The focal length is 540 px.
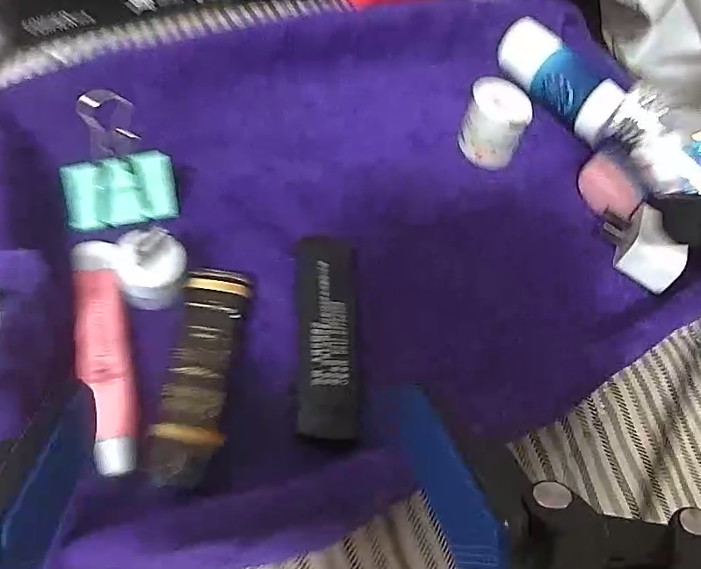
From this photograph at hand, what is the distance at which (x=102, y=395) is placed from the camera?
0.161 m

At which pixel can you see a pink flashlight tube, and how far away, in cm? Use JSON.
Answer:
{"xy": [104, 349], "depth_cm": 16.8}

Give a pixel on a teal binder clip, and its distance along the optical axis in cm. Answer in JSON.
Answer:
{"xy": [119, 191], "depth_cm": 20.0}

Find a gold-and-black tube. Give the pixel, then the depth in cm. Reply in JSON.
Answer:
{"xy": [203, 367], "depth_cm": 17.3}

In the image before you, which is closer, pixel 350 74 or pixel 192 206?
pixel 192 206

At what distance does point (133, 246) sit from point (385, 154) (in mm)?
127

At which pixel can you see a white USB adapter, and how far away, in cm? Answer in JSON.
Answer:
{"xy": [155, 266], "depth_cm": 17.4}

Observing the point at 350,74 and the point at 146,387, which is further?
the point at 350,74

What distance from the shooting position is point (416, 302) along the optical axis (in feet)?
0.690

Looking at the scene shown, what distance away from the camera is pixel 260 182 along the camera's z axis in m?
0.228

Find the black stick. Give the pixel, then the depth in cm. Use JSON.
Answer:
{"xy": [328, 341], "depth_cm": 18.4}

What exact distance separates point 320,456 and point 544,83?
224 millimetres

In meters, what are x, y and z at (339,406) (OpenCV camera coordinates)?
(-0.003, 0.040, 0.174)

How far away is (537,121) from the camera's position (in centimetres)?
27.9

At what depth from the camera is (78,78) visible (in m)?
0.210

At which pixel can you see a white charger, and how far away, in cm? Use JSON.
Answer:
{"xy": [651, 257], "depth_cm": 21.5}

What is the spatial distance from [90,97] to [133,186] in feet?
0.189

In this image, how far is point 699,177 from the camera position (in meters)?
0.162

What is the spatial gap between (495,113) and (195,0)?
7.65 inches

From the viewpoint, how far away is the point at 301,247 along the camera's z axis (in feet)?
0.664

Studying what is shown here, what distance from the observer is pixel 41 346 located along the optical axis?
0.152 m

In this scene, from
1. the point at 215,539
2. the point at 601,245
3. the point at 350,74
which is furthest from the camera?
the point at 350,74

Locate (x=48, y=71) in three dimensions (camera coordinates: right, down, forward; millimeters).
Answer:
(-135, -98, 204)
